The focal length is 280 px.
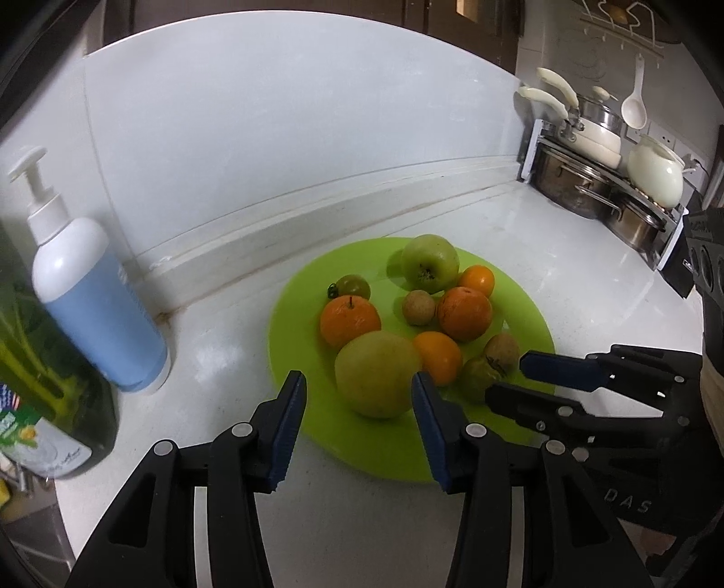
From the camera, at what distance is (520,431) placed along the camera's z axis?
0.14 m

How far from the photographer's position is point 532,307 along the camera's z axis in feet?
0.70

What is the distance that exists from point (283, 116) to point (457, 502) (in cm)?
31.5

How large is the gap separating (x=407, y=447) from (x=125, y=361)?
0.18 metres

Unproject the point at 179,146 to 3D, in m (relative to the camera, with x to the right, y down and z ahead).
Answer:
(-0.138, -0.124, 0.155)

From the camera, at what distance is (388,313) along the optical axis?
0.728ft

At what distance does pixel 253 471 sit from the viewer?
63 mm

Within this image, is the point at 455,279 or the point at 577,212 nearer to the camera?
the point at 455,279

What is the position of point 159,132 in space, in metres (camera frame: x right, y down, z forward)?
(-0.149, -0.130, 0.136)

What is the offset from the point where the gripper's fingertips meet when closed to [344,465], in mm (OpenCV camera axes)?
(-8, 58, 14)

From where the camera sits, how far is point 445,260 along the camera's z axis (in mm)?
213

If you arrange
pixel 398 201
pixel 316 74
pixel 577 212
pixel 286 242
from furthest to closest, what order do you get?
pixel 577 212, pixel 398 201, pixel 286 242, pixel 316 74

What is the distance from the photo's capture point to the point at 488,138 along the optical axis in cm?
39.7

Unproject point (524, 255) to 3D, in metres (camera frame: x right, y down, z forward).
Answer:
(0.211, -0.066, 0.304)

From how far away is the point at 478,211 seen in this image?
0.38 m

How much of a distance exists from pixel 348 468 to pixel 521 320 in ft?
0.58

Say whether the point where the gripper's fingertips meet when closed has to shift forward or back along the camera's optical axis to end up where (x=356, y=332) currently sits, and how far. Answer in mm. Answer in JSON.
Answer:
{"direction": "forward", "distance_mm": 44}

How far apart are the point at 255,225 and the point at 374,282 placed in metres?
0.12

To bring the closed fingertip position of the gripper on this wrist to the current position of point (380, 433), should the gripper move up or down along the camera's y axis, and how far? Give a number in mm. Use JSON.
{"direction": "down", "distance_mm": 37}

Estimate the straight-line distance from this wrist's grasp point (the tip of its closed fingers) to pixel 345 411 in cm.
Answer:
3.7

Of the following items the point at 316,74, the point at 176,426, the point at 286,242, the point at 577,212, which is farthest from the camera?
the point at 577,212

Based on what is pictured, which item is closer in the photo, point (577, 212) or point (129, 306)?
point (129, 306)

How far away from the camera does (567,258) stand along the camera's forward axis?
31.3 centimetres

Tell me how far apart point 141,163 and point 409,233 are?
28.9 cm

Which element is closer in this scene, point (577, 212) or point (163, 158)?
point (163, 158)

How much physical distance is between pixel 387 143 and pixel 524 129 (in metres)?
0.44

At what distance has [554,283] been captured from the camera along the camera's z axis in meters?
0.27
